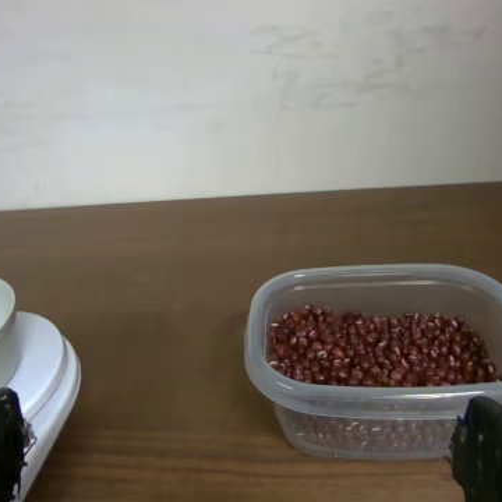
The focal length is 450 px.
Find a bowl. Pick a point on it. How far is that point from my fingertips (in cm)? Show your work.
Where the fingertips would meet: at (244, 416), depth ~ 9.5 cm
Bowl: at (347, 423), depth ~ 23.9 cm
Ahead = object depth - fingertip depth = 23.9 - 9.5 = 14.4 cm
Right of the fingertips ~ 5.4 cm
Down from the fingertips ~ 5.7 cm
Straight-line distance = sqrt(ahead**2 + right**2 + down**2) = sqrt(14.4**2 + 5.4**2 + 5.7**2) = 16.4 cm
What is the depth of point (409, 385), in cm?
25.5
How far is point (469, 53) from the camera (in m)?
0.523
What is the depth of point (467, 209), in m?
0.538
